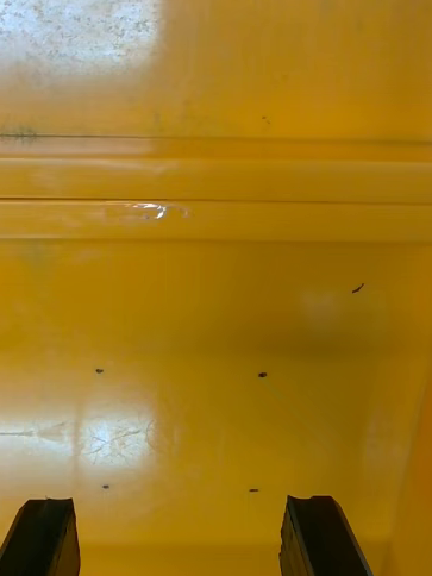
Question: For this image, determine the depth of the spot at pixel x=114, y=211. I need it in millimeters.
Answer: 174

Question: The spot at pixel x=152, y=412 vs the spot at pixel x=94, y=569: is the first one farther from the camera? Yes or no?
Answer: no

Question: Work out whether the spot at pixel x=81, y=107 or the spot at pixel x=286, y=425 is the more distant one.
Answer: spot at pixel x=286, y=425

Question: how far is the spot at pixel x=344, y=299 from the spot at pixel x=94, y=569 in real life
I need it in millimeters.
Answer: 253

Question: Based on this photo, what's the distance between the spot at pixel x=286, y=425 and the spot at pixel x=81, y=107? I need it in millimeters.
Answer: 212

Question: For the log: distance between the spot at pixel x=152, y=412 and the spot at pixel x=114, y=211? I need it in millimeters.
Answer: 146

Question: If I'm looking through this camera, how far away is the spot at pixel x=344, y=299? I need it in millimeters.
Answer: 263

